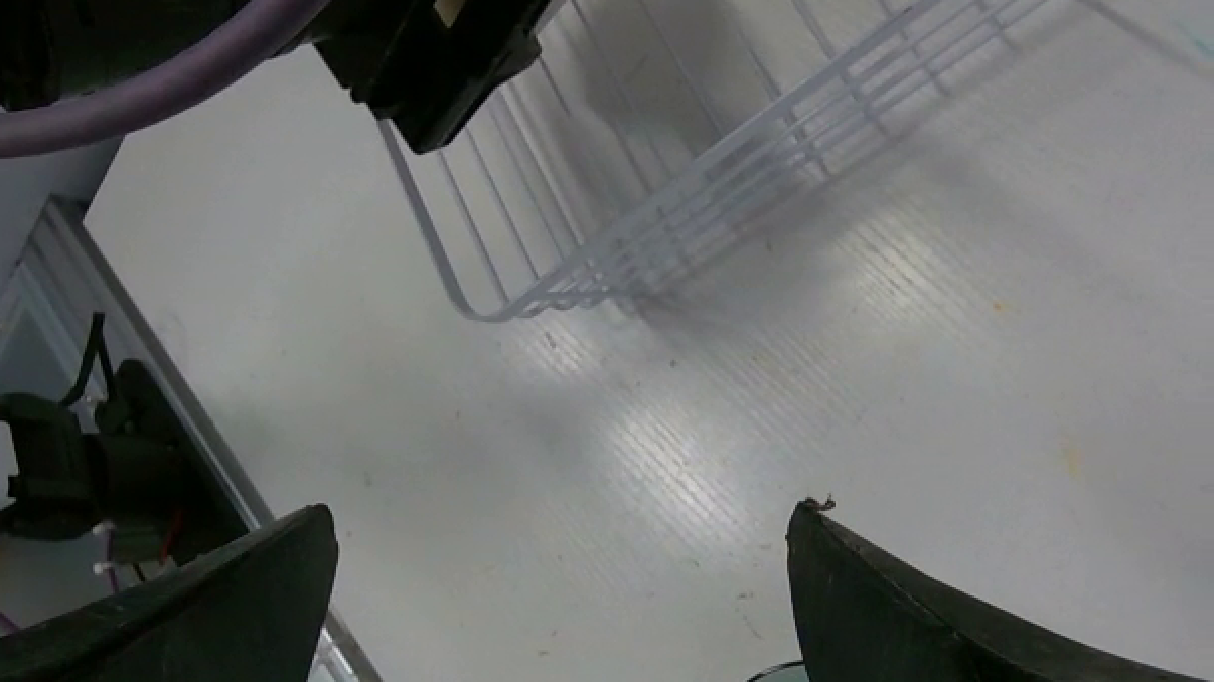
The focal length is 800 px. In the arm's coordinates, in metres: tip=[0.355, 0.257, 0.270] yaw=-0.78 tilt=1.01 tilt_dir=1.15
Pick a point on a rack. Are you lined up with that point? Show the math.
Rack: at (705, 85)
Where the gripper would land if lowered straight down: (843, 489)
Error right in the picture ≈ -0.065 m
Error up in the picture ≈ 0.206 m
Picture right, in the arm's axes = (cos(yaw), sin(yaw)) = (cos(-0.78), sin(-0.78)) = (0.711, -0.703)
Picture up, in the arm's axes = (-sin(yaw), cos(yaw)) = (0.703, 0.711)
Move = error right × picture right + error up × picture up = -0.065 × (0.711, -0.703) + 0.206 × (0.703, 0.711) = (0.099, 0.192) m
New position = tip + move = (0.355, 0.257) + (0.099, 0.192) = (0.454, 0.449) m
Length of the move = √(0.099² + 0.192²) = 0.216 m
Lined up (within 0.02 m)? 0.216 ≥ 0.02, so no
